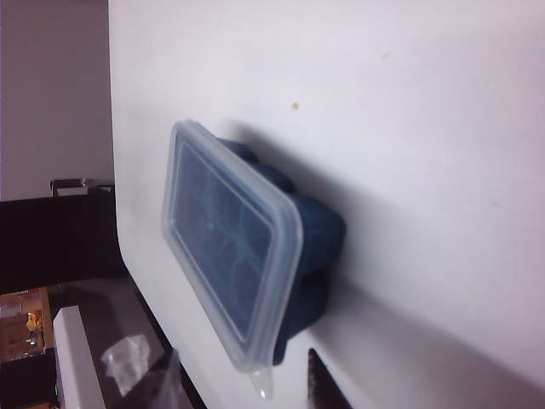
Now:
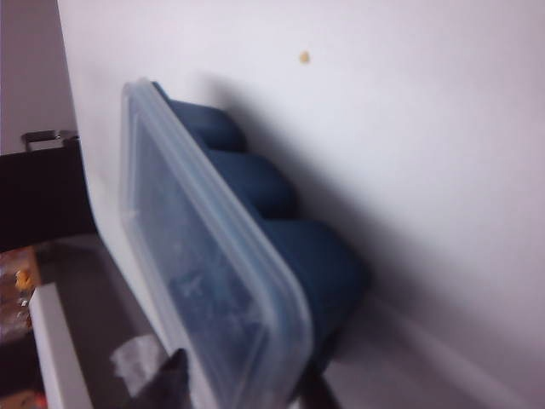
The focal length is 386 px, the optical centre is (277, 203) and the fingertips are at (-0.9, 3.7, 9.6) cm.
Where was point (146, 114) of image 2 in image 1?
[194, 138]
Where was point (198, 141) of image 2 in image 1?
[232, 150]
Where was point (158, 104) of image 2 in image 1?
[203, 131]
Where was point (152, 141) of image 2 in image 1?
[194, 157]
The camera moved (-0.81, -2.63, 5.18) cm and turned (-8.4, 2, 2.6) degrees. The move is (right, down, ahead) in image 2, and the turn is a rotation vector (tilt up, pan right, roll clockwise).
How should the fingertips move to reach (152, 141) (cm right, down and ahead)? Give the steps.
Same point in image 1: (194, 157)
Lens distortion: small
Corrected for the turn = (194, 157) rotated by (8.4, -2, -2.6) degrees = (174, 102)
Shift in y = 102 - 141 = -39 px
Pixels from centre = 102 - 203 = -101 px
Depth = (focal length * move down - pixels from centre * move ahead) / shift = (386 * (-2.63) - (-101) * 5.18) / (-39) = (-1015.18 - (-523.18)) / (-39) = -492 / (-39) = 12.6 cm
Right of the camera = (x - centre x) * depth / focal length = (152 - 277) * 12.6 / 386 = -4.1 cm
Down from the camera = (y - centre y) * depth / focal length = (141 - 203) * 12.6 / 386 = -2.0 cm
Offset = (right, down, depth) - fingertips = (-4.1, -2.0, 12.6) - (-0.9, 3.7, 9.6) = (-3.2, -5.7, 3.0) cm
Would the fingertips close on that exact spot? no
